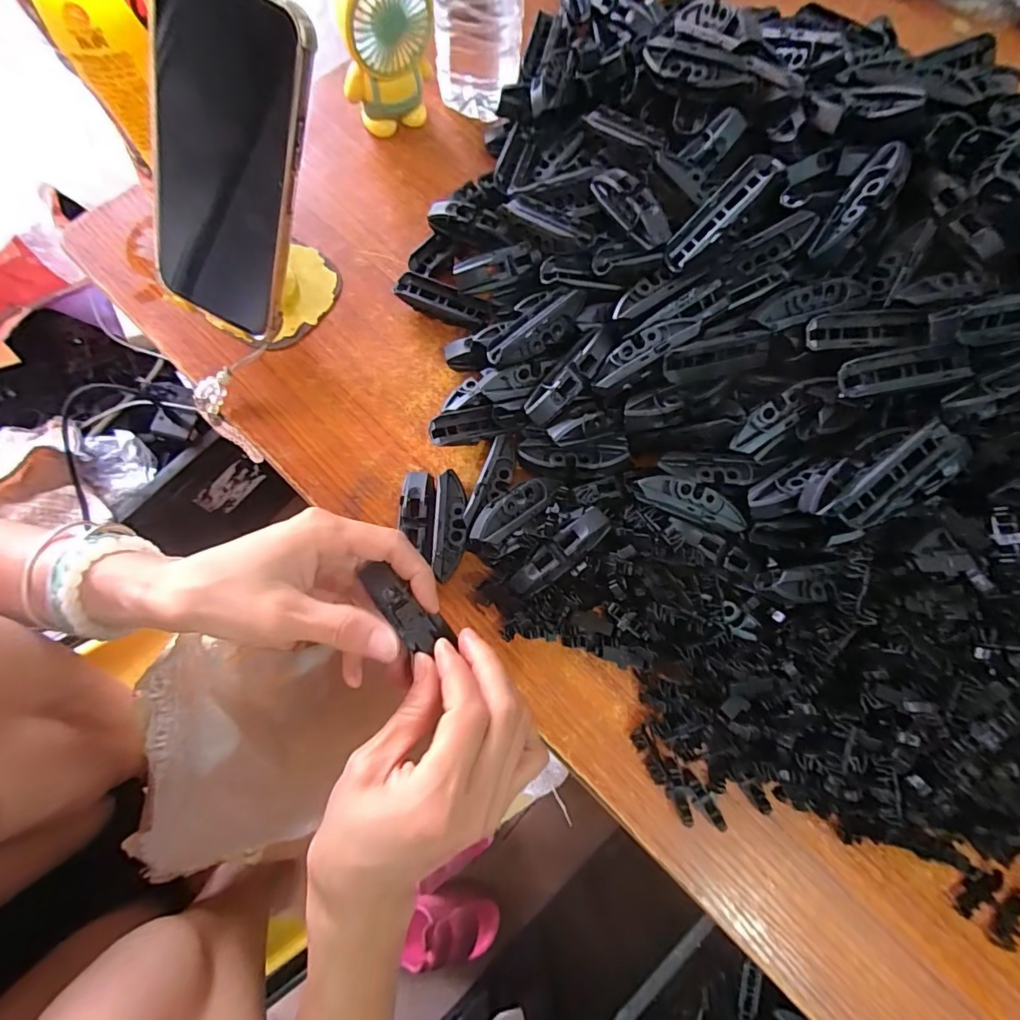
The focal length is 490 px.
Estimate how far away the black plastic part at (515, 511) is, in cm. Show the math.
Endpoints: (470, 542), (549, 483)
Real span: about 6.1 cm
Apparent span = sqrt((549 - 470)^2 + (542 - 483)^2) = 99 px
Distance from the camera = focal length * real span / apparent span = 490 * 6.1 / 99 = 30.2 cm
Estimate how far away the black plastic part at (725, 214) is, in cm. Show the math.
Endpoints: (669, 269), (779, 160)
Real span: about 9.2 cm
Apparent span = sqrt((779 - 669)^2 + (269 - 160)^2) = 155 px
Distance from the camera = focal length * real span / apparent span = 490 * 9.2 / 155 = 29.1 cm
